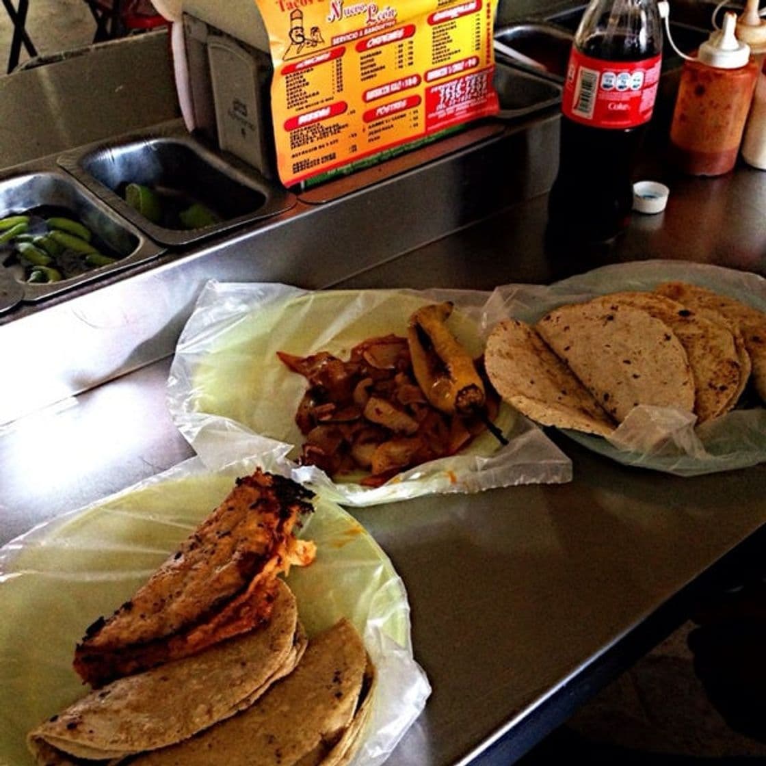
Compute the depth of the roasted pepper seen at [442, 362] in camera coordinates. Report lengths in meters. 0.893 meters.
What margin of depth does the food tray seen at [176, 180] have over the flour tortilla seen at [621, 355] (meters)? 0.176 meters.
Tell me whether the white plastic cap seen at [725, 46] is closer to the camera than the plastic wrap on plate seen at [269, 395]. No.
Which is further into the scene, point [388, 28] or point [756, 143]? Point [756, 143].
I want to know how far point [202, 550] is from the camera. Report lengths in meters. 0.763 meters.
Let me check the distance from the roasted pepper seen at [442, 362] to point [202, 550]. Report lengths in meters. 0.226 meters.
